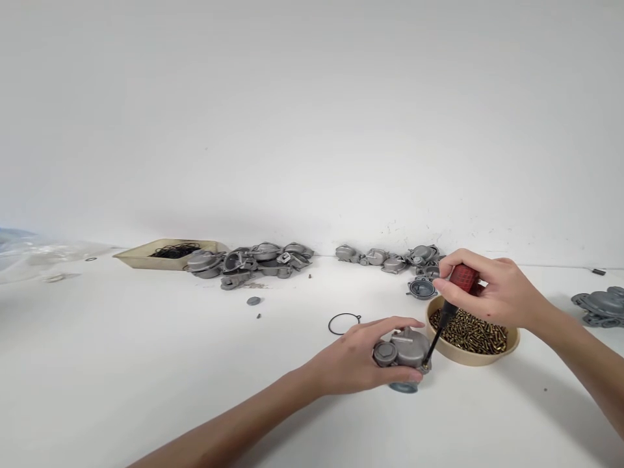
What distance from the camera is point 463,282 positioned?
0.541 ft

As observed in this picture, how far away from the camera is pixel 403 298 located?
41.5cm

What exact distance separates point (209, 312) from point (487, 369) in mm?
511

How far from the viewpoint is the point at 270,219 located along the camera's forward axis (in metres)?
0.764

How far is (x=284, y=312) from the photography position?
0.454 metres

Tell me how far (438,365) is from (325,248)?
0.452 metres

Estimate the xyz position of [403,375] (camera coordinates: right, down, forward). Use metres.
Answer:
(0.100, 0.217, 0.218)

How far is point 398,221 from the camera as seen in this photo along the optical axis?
502mm

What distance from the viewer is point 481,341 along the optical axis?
0.863 ft

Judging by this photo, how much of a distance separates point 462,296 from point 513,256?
503mm

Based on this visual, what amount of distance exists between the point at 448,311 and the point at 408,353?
9.9cm

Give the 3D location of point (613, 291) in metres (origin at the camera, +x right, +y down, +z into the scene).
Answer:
(0.535, 0.144, 0.210)

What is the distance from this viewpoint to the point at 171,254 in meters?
0.754

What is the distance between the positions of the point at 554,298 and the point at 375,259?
1.475 ft

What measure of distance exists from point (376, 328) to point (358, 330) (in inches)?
0.94

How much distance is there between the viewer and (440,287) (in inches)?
6.88

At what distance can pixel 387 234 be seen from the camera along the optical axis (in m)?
0.528

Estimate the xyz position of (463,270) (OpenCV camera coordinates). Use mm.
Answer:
(141, 48, 165)
